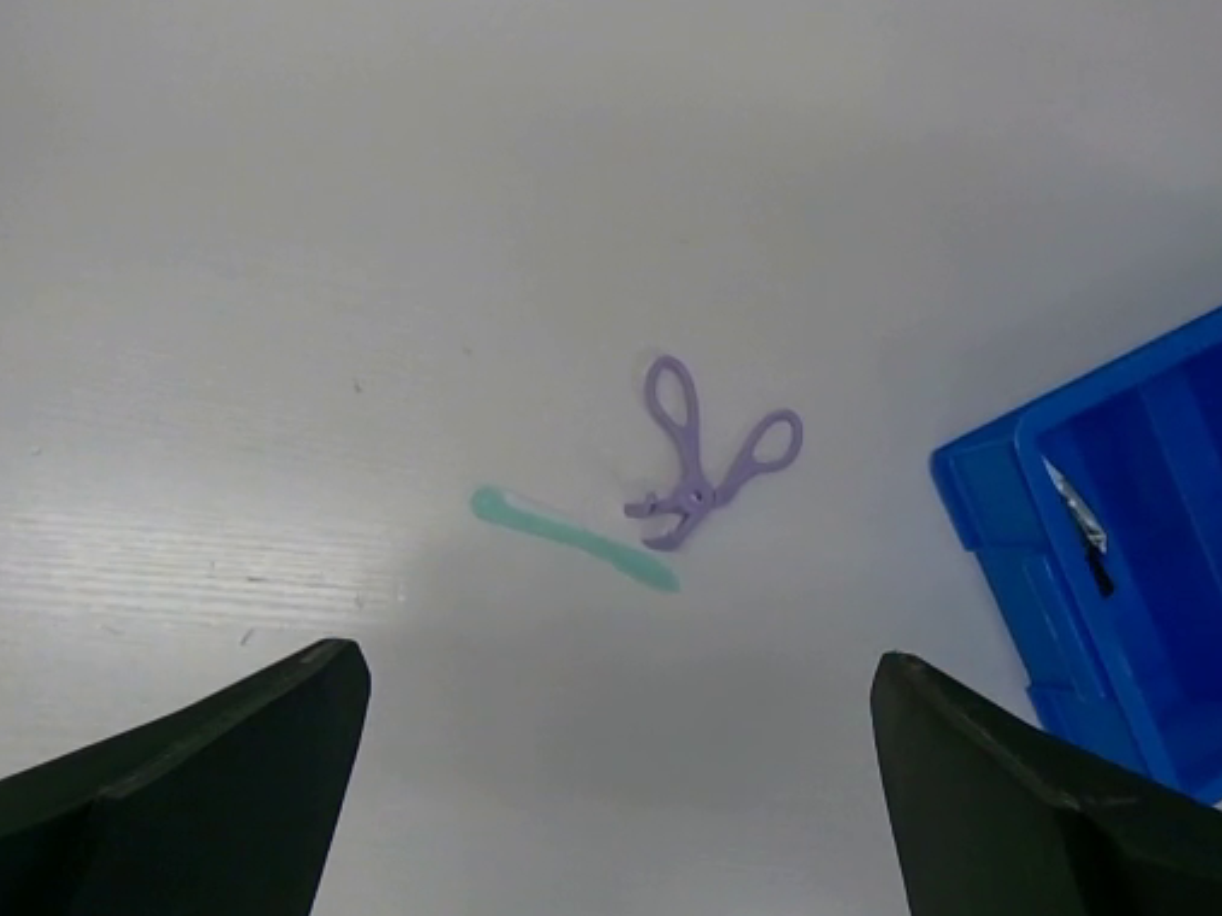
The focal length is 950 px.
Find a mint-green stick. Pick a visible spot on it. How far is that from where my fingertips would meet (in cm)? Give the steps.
Where the fingertips would meet: at (612, 667), depth ≈ 14.9 cm
Mint-green stick: at (572, 538), depth ≈ 44.5 cm
Forward = object depth - fingertip depth = 44.5 - 14.9 = 29.6 cm
Right of the fingertips ≈ -3.1 cm
Down from the fingertips ≈ -2.7 cm
Straight-line distance = √(forward² + right² + down²) = √(29.6² + (-3.1)² + (-2.7)²) = 29.9 cm
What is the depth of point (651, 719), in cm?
45.1
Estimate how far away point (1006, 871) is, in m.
0.097
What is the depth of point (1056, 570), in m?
0.422
